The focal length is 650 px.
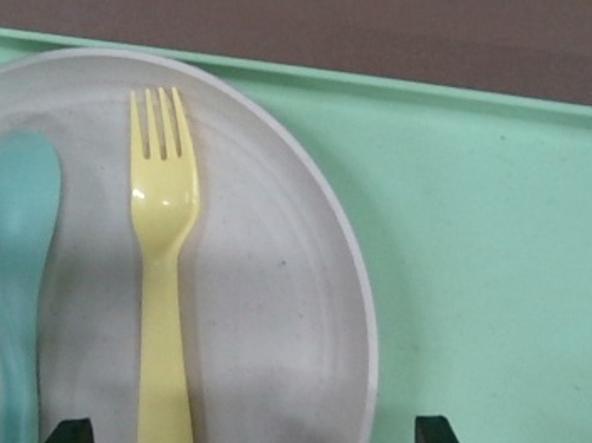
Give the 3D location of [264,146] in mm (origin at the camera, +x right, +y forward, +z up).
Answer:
(-11, 218, 25)

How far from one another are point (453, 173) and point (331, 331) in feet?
0.22

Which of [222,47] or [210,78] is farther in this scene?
[222,47]

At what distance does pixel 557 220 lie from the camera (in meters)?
0.21

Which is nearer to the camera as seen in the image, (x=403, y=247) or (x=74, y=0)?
(x=403, y=247)

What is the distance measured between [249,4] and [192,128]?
2.02 inches

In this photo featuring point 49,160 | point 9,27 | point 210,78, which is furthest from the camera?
point 9,27

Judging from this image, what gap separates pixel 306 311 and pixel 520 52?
11.4 cm

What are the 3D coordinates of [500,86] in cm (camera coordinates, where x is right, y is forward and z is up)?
(7.0, 22.0, 4.6)

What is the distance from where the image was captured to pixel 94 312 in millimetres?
235

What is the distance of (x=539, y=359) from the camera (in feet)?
0.70

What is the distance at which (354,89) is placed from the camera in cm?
22.2

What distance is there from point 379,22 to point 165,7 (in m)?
0.08

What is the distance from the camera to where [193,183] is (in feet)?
0.74

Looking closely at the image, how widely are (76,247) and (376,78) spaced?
0.12 m

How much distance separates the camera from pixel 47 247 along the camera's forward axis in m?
0.23

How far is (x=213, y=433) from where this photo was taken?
8.90 inches

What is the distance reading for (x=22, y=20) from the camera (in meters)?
0.25

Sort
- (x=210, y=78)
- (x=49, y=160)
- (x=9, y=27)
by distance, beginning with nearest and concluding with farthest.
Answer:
(x=210, y=78) < (x=49, y=160) < (x=9, y=27)

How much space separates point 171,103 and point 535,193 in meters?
0.13

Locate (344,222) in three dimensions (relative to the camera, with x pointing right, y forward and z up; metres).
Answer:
(0.015, 0.198, 0.000)

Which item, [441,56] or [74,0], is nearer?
[441,56]

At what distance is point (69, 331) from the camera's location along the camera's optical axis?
0.24m
